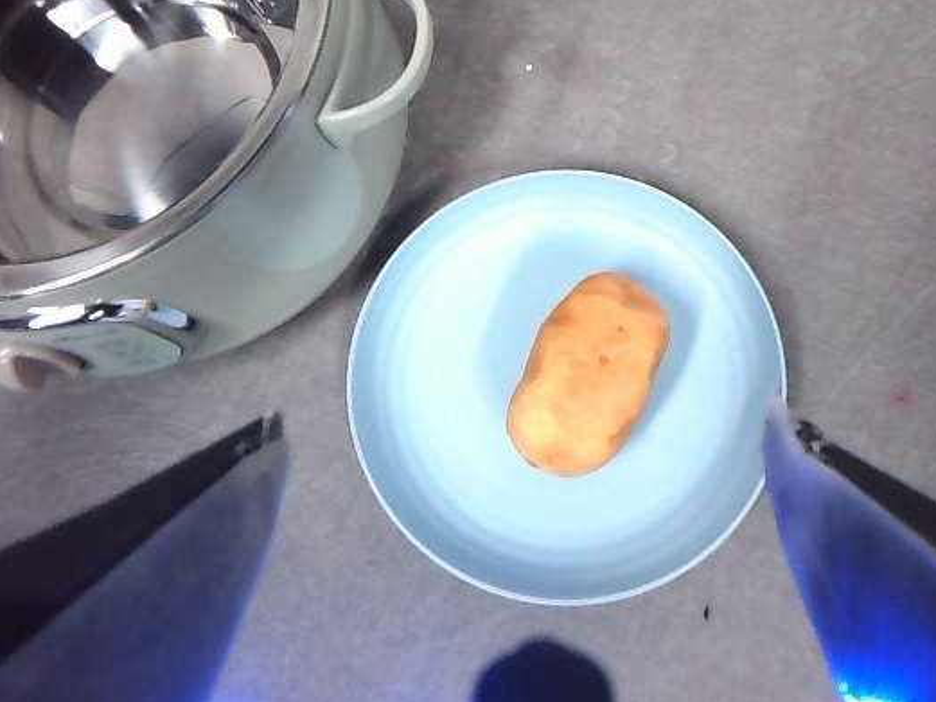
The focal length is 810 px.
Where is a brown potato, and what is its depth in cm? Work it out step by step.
Pixel: (600, 343)
Endpoints: (550, 471), (628, 278)
Apparent size = sqrt((628 - 550)^2 + (471 - 278)^2) = 208 px
Actual size: about 9.0 cm
Distance from the camera = focal length * actual size / apparent size = 810 * 9.0 / 208 = 35.0 cm
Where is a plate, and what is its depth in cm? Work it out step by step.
Pixel: (457, 306)
Endpoints: (513, 596), (614, 177)
Apparent size = sqrt((614 - 513)^2 + (596 - 177)^2) = 431 px
Actual size: about 19.9 cm
Distance from the camera = focal length * actual size / apparent size = 810 * 19.9 / 431 = 37.4 cm
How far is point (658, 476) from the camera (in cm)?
37.5
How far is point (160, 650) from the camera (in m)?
0.09
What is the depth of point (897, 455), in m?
0.37
